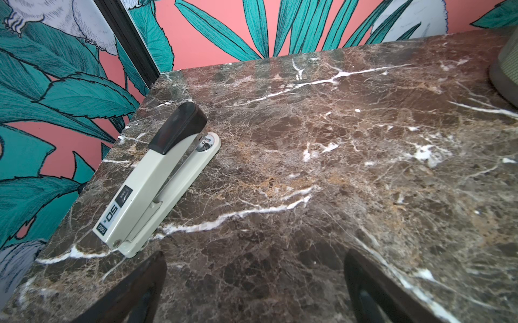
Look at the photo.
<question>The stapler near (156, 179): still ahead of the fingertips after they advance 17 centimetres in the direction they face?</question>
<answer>No</answer>
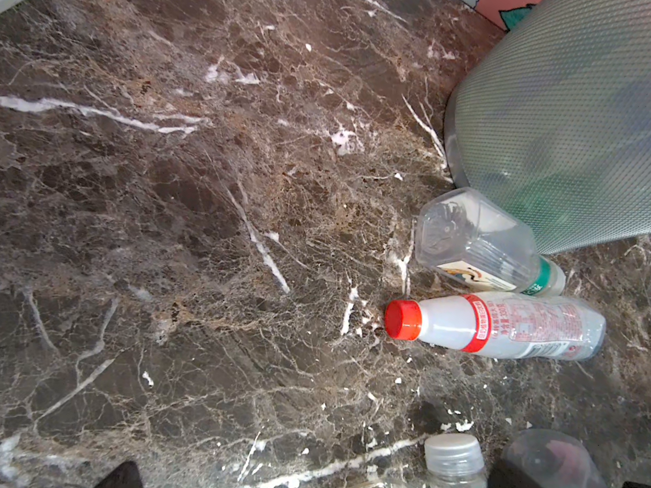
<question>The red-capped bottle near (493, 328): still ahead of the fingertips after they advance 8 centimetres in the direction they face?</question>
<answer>Yes</answer>
